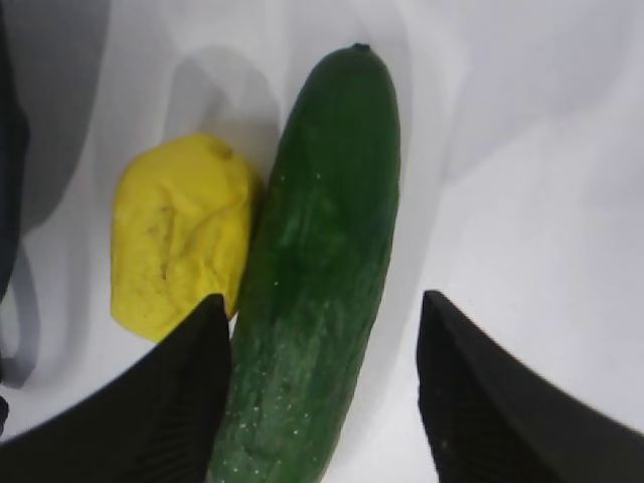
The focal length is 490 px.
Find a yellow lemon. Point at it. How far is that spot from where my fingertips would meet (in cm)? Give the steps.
Where the fingertips would meet: at (319, 326), depth: about 12.1 cm
Yellow lemon: at (188, 193), depth: about 16.4 cm
Forward = object depth - fingertip depth = 16.4 - 12.1 = 4.3 cm
Right of the fingertips: about -4.4 cm
Down from the fingertips: about -3.5 cm
Straight-line distance = sqrt(forward^2 + right^2 + down^2) = sqrt(4.3^2 + (-4.4)^2 + (-3.5)^2) = 7.1 cm
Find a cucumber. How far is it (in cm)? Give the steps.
Location: (320, 251)
Edge pixels: (250, 254), (383, 285)
Size in pixels = sqrt((383 - 250)^2 + (285 - 254)^2) = 137 px
Real size: about 4.6 cm
Distance = focal length * real size / size in pixels = 490 * 4.6 / 137 = 16.5 cm
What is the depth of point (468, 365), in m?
0.09
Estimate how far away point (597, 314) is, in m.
0.18
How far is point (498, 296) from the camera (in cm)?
18.4
